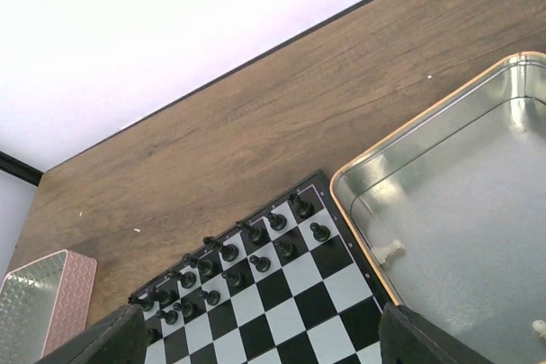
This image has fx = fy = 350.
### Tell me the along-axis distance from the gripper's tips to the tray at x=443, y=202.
19.7cm

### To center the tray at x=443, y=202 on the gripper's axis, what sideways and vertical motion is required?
15.4cm right, then 5.5cm down

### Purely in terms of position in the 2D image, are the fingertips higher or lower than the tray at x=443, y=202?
lower

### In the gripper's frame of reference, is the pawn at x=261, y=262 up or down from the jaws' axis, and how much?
12.9cm down

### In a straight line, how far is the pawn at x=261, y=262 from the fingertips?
25.0cm

